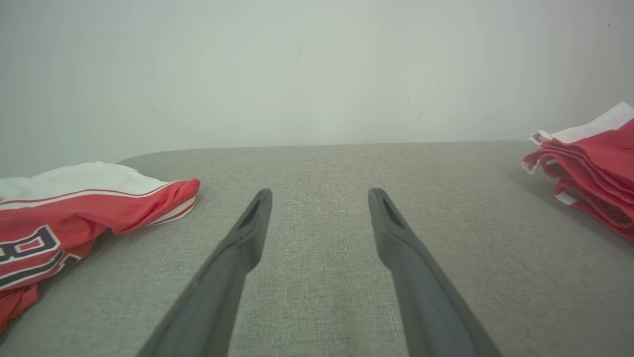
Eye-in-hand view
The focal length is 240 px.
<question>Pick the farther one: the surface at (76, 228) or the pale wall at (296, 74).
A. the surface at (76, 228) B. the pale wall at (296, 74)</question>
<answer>B</answer>
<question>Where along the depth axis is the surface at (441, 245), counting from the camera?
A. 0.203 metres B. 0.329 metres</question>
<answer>A</answer>
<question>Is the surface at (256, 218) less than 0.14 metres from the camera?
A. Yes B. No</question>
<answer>A</answer>
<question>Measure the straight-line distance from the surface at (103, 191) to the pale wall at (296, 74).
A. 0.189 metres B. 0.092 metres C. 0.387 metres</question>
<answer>C</answer>
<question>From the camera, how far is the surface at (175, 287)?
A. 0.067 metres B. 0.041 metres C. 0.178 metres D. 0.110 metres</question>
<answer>C</answer>
